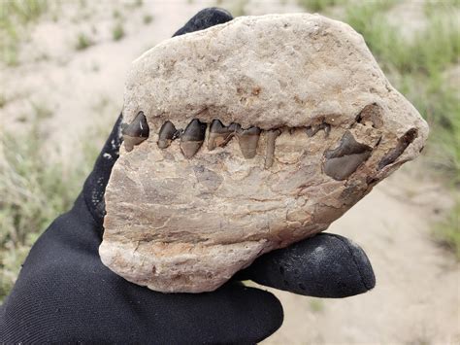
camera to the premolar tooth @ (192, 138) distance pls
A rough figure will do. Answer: 269 millimeters
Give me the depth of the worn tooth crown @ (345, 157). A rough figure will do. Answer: 262 millimeters
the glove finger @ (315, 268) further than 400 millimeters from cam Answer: No
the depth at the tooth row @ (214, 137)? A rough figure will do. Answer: 269 millimeters
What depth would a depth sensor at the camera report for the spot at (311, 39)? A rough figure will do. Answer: 250 millimeters
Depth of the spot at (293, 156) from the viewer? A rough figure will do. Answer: 267 millimeters
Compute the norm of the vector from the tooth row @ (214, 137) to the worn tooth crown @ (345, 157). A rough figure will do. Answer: 52 millimeters
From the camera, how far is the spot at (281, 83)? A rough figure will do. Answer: 253 millimeters
